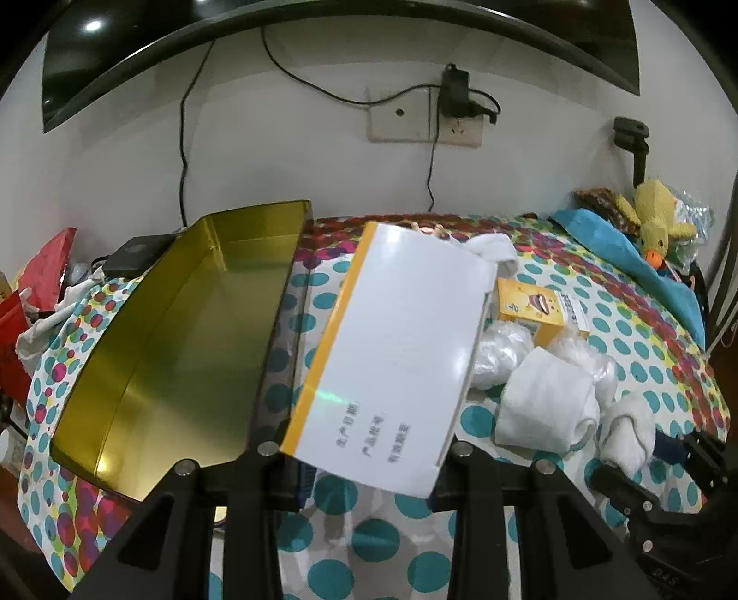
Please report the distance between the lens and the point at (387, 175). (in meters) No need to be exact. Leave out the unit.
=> 0.38
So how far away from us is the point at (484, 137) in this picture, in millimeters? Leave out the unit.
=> 342
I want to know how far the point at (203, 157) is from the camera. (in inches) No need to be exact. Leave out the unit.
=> 13
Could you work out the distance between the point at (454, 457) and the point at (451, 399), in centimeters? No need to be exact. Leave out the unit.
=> 2
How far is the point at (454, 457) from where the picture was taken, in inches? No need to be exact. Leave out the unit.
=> 3
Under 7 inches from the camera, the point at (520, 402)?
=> Yes.
